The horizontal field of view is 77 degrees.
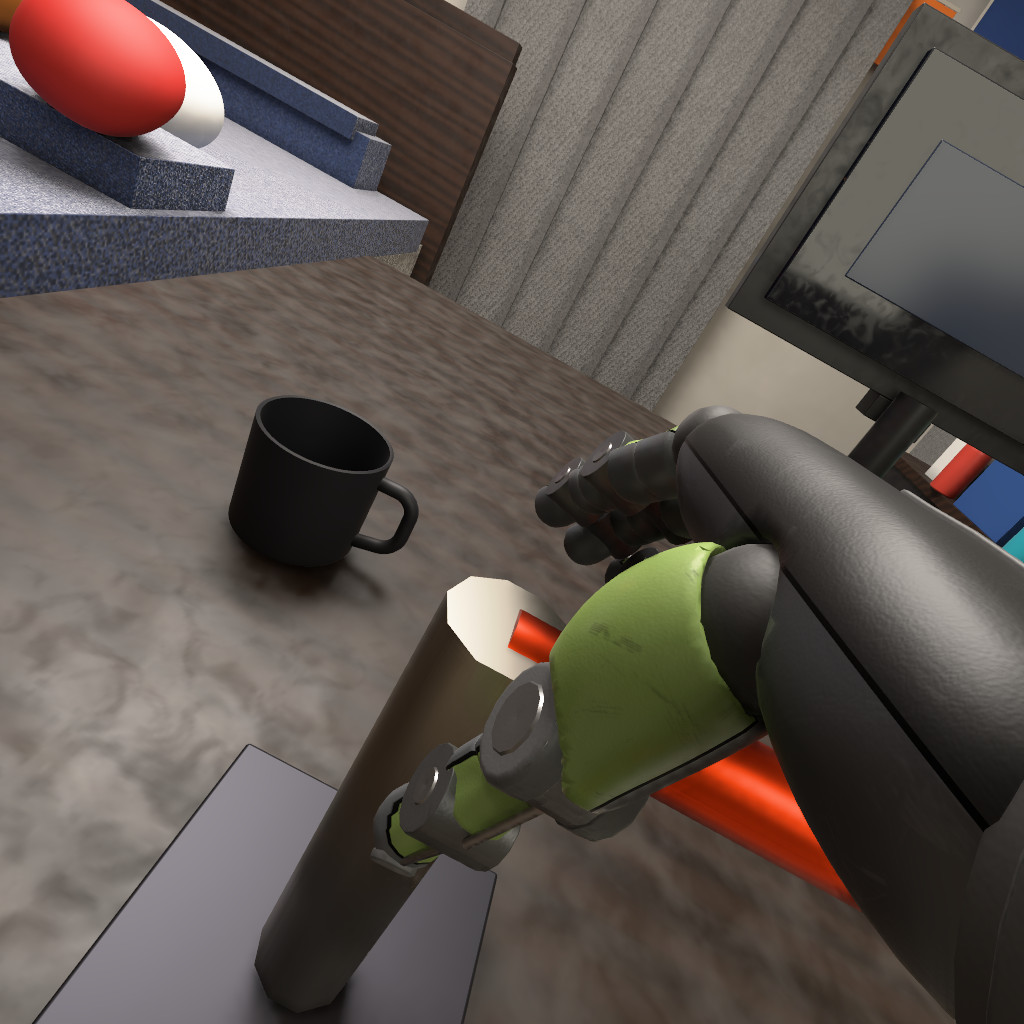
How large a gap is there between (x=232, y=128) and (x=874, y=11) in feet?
7.084

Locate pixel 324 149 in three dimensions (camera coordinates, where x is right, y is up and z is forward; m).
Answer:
(-0.611, 1.182, 2.076)

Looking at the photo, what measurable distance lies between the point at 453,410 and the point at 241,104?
1879 millimetres

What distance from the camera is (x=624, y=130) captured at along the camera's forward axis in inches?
95.48

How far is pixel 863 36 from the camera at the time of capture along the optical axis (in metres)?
2.181

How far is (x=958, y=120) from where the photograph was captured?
2.845 ft

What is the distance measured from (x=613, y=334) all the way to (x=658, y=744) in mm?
2774

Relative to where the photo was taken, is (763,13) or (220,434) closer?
(220,434)

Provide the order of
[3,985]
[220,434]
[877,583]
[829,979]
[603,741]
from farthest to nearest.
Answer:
[220,434], [829,979], [3,985], [603,741], [877,583]

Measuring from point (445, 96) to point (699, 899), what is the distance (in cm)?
249.2

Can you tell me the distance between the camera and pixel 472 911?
29.4cm

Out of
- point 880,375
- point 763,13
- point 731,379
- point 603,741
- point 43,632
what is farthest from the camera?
point 731,379

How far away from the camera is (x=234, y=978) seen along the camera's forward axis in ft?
0.768

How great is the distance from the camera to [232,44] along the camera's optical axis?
2.038 m

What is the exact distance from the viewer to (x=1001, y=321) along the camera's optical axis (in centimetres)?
95.0

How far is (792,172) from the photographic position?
7.800 feet

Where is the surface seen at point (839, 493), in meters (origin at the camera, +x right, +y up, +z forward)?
(0.045, 0.003, 0.088)

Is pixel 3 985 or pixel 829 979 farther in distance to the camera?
pixel 829 979

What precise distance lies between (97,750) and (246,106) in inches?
93.25

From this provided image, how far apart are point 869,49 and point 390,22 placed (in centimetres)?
164.2

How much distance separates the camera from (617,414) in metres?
1.219

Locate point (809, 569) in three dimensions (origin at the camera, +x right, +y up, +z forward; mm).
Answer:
(36, -7, 78)

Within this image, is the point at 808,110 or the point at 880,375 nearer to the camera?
the point at 880,375
